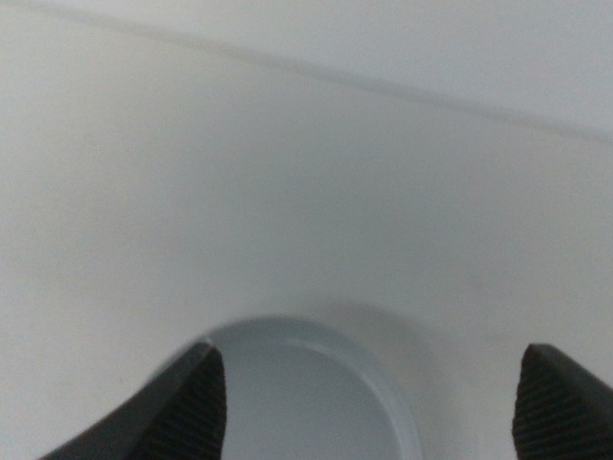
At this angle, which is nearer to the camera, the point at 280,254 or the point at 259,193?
the point at 280,254

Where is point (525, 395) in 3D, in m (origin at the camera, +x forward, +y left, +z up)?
(0.111, -0.043, -0.032)

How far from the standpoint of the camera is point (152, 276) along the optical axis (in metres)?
0.428

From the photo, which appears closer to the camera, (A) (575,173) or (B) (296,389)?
(B) (296,389)

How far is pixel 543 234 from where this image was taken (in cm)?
39.1

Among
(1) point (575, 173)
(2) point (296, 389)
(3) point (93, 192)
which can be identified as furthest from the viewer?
(3) point (93, 192)

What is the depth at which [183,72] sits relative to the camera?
519mm

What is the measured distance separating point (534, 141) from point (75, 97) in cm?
39.2

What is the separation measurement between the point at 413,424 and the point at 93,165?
1.070 feet

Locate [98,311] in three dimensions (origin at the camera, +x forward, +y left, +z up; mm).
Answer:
(422, 149, -58)

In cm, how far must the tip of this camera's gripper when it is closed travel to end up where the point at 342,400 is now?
25.3

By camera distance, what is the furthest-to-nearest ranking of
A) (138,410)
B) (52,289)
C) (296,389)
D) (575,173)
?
(52,289) > (575,173) > (296,389) > (138,410)

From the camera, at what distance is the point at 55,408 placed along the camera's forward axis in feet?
1.292

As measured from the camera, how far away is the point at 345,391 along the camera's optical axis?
0.362 m

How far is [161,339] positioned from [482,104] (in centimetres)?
29.9

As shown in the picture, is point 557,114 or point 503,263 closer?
point 503,263

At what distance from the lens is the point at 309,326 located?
38.1 cm

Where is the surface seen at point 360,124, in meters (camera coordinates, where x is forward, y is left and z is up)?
(0.461, -0.044, 0.084)

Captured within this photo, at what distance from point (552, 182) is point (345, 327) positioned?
0.182 metres

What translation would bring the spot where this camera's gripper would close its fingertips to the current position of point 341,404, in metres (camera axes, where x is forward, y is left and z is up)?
(0.241, -0.009, -0.076)

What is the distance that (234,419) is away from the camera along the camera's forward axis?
0.367 m

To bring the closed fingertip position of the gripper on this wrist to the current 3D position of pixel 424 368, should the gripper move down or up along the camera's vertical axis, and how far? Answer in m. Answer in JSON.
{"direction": "down", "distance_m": 0.055}

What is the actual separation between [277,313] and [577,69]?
27.0cm

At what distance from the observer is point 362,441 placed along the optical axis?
0.348 m

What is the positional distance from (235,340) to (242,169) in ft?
0.464

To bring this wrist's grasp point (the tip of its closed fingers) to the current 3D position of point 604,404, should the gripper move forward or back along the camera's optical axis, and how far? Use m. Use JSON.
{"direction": "back", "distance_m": 0.029}

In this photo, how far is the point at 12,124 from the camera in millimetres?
523
